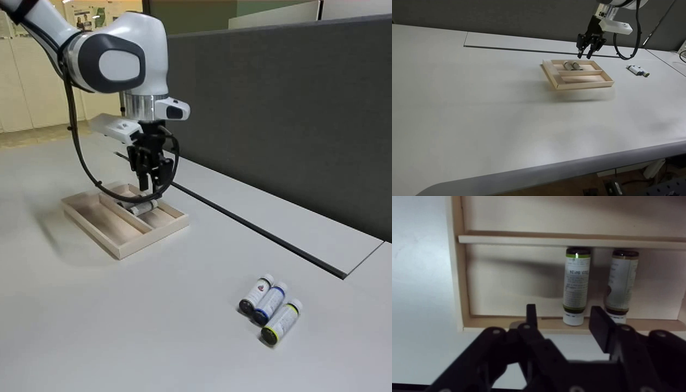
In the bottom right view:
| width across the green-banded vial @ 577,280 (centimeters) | 2.4 |
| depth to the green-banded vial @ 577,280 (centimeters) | 19.5 |
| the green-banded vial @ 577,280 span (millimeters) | 82 |
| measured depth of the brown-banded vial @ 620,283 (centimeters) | 19.8 |
